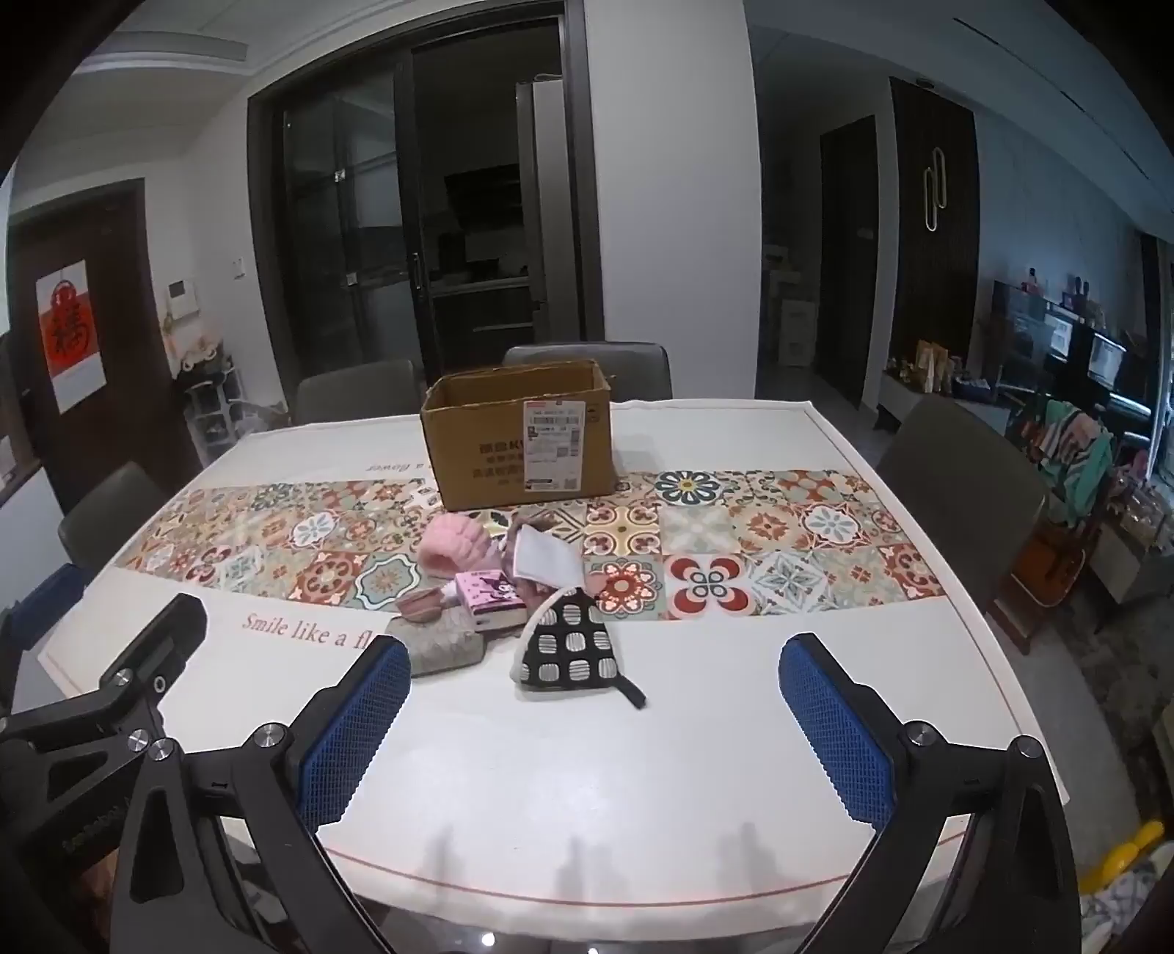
Looking at the picture, what's the actual width of the cardboard box at (x=523, y=432)? Don't use digits.
twenty-three centimetres
Tell me the distance between the black-and-white patterned mitt at (x=564, y=643) and the cardboard box at (x=523, y=432). Don't use digits.
twenty-eight centimetres
